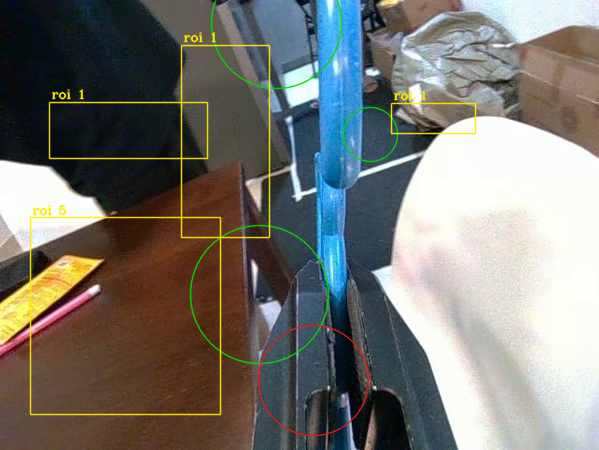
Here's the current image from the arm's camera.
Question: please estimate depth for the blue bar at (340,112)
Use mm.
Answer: 77

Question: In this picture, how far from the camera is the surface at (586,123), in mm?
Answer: 1001

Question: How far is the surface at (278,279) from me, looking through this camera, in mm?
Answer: 639

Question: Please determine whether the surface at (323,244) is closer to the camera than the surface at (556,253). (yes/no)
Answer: Yes

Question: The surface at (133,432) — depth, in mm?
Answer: 272

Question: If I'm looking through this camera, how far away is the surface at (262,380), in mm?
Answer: 69

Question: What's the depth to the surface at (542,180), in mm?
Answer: 223

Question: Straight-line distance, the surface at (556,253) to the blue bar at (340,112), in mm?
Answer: 189

